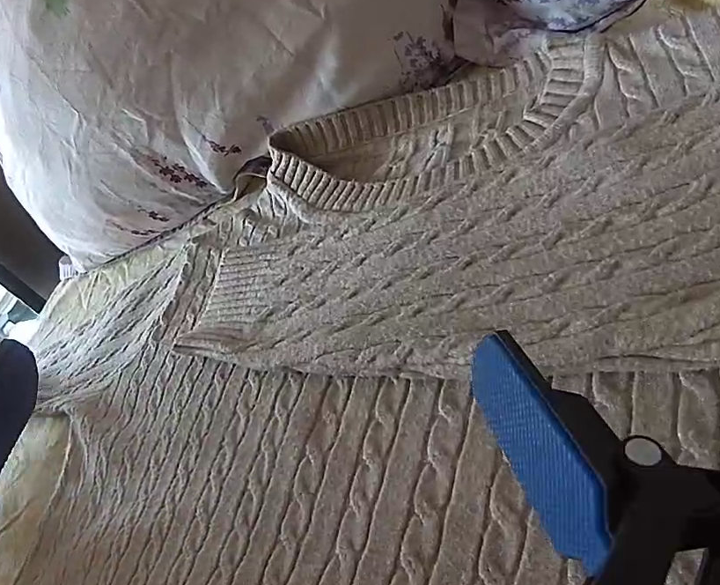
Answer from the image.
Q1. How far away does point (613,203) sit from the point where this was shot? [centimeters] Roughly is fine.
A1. The depth is 19 cm.

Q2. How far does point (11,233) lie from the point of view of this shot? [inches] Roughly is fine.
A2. It's about 37 in away.

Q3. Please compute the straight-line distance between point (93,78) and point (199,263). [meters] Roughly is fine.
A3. Approximately 0.15 m.

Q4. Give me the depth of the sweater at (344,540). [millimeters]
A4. About 176 mm.

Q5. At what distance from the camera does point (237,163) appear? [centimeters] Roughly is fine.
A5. It's 38 cm away.

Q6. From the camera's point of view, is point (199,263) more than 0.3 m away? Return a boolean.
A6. True

